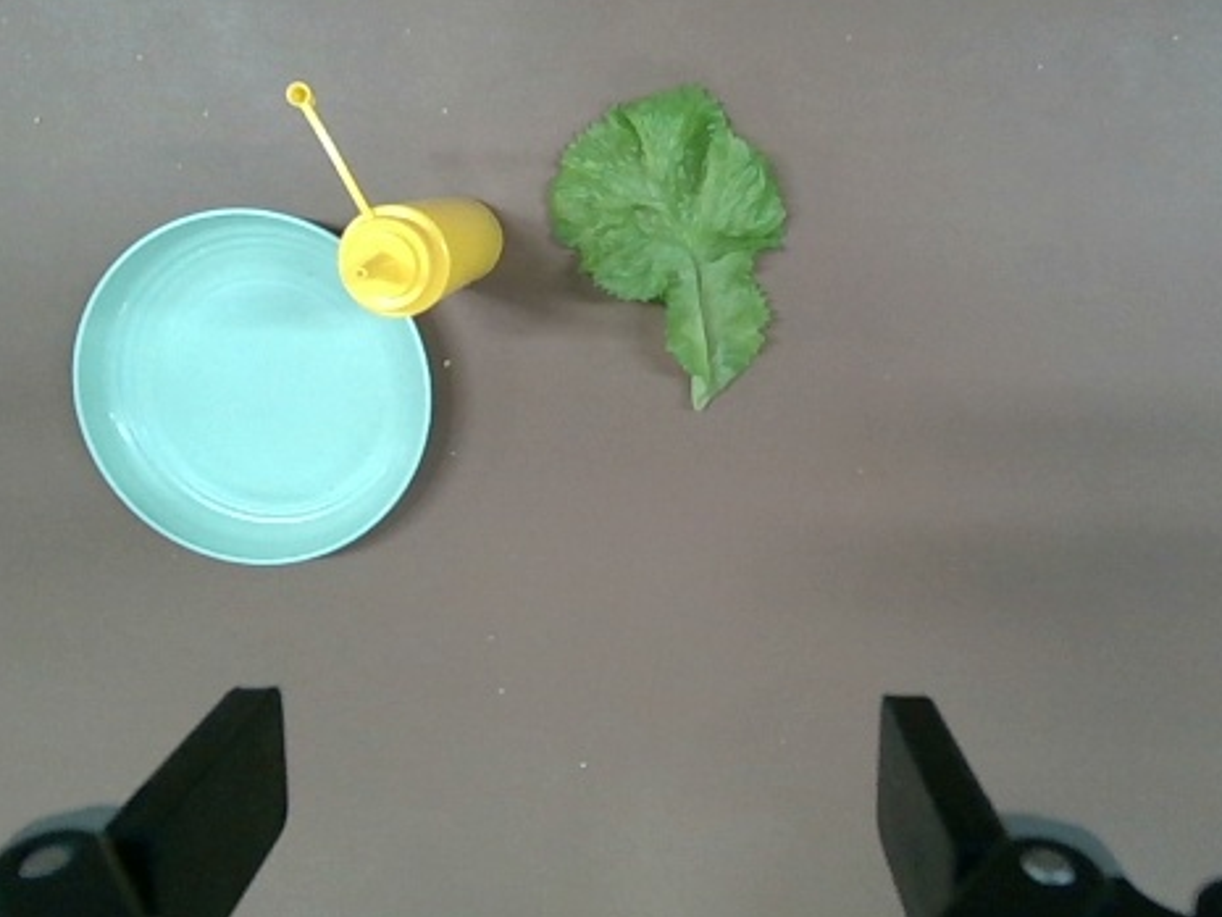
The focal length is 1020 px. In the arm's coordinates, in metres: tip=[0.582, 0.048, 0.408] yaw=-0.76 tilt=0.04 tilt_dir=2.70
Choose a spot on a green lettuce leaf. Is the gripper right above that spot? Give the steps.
Green lettuce leaf: at (666, 201)
Where the gripper would land: (658, 361)
Gap right in the image ≈ 0.005 m
Gap up in the image ≈ 0.089 m
Image right, in the arm's axes = (cos(yaw), sin(yaw)) = (cos(-0.76), sin(-0.76)) = (0.725, -0.689)
Image up, in the arm's axes = (-sin(yaw), cos(yaw)) = (0.689, 0.725)
Move = gap right * image right + gap up * image up = 0.005 * (0.725, -0.689) + 0.089 * (0.689, 0.725) = (0.065, 0.061) m
Goal = tip + move = (0.582, 0.048) + (0.065, 0.061) = (0.647, 0.109) m
Distance to move = sqrt(0.065^2 + 0.061^2) = 0.089 m
Lined up (within 0.02 m)? 0.089 >= 0.02, so no
